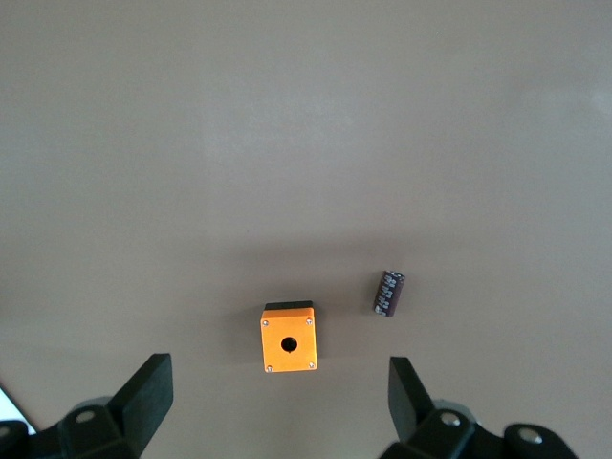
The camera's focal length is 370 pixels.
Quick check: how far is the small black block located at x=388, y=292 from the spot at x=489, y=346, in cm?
About 19.3 cm apart.
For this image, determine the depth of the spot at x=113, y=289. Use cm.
Approximately 54.6 cm.
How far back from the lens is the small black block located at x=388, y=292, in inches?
About 20.7 in.
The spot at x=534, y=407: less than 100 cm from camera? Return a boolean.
True
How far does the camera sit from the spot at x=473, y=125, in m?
The spot at x=473, y=125 sits about 0.514 m away.
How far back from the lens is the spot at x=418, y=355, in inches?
22.3 in or so.
